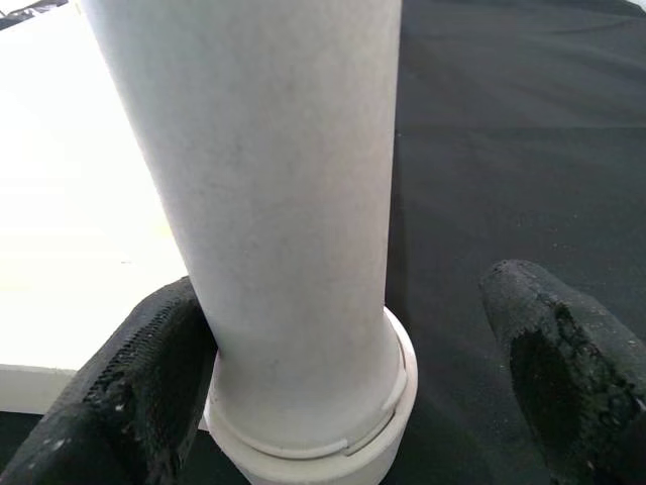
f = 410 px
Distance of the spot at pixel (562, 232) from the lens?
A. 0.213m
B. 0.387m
A.
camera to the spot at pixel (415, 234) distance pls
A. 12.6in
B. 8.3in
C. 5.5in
B.
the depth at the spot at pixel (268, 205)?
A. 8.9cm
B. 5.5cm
B.
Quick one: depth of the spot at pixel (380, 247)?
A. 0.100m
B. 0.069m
B.
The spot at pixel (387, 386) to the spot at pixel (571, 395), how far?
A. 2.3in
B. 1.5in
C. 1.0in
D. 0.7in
B.
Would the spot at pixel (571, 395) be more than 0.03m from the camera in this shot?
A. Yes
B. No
A.
